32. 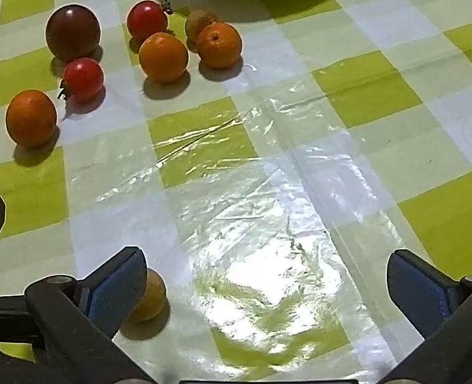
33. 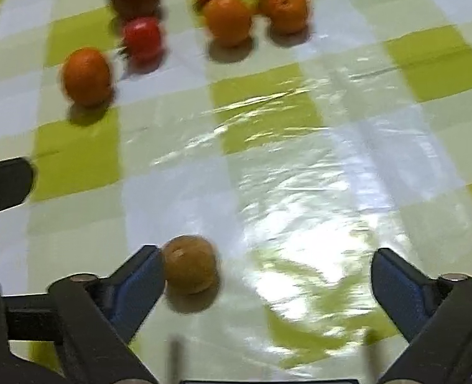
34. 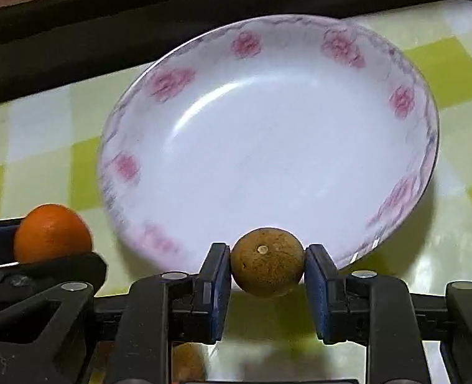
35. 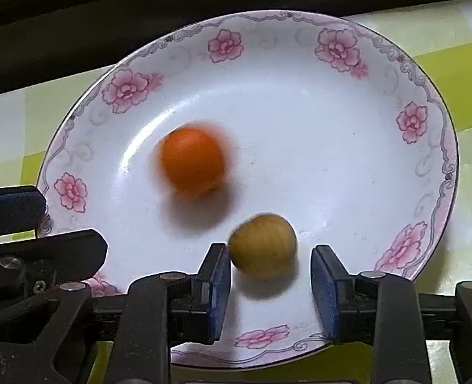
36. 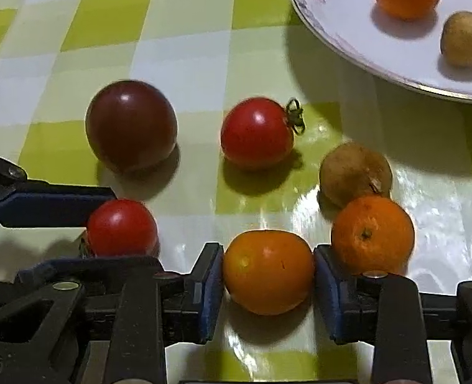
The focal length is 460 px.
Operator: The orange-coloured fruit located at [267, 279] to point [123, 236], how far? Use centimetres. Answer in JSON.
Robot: {"result_cm": 6.8}
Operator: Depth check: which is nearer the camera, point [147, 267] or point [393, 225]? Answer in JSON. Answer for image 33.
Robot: {"result": "point [147, 267]"}
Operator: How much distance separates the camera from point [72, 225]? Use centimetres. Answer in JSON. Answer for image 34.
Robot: {"result_cm": 17.8}
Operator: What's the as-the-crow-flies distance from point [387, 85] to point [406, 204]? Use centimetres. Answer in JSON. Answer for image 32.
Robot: {"result_cm": 9.2}
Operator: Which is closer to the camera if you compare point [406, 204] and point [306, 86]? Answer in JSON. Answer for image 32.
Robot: {"result": "point [406, 204]"}
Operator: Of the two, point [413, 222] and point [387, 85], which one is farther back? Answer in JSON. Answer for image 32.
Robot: {"result": "point [387, 85]"}
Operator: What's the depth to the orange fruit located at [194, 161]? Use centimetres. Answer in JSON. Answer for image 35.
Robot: {"result_cm": 19.6}
